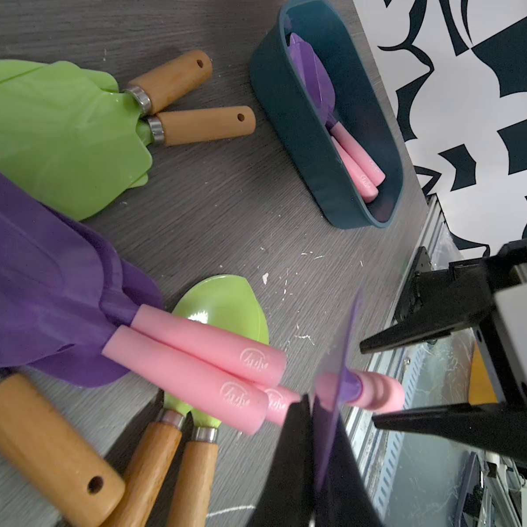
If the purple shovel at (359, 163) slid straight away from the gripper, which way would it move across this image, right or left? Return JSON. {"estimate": "right"}
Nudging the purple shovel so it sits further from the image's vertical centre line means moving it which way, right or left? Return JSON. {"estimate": "right"}
